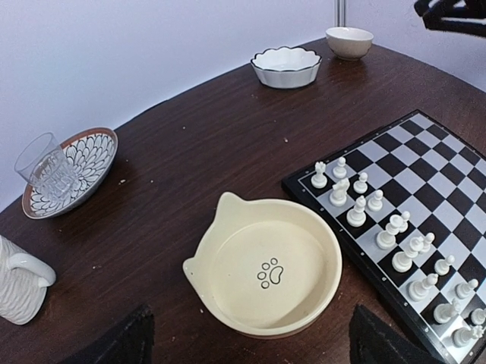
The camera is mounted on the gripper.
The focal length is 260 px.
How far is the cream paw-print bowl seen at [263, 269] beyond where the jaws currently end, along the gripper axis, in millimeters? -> around 116 millimeters
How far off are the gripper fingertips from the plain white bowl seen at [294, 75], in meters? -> around 0.430 meters
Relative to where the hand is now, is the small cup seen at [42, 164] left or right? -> left
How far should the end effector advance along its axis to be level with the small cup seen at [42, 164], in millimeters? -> around 209 millimeters
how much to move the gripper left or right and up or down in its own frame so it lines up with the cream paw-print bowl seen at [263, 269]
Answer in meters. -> right by 0.010 meters / down by 0.076 meters
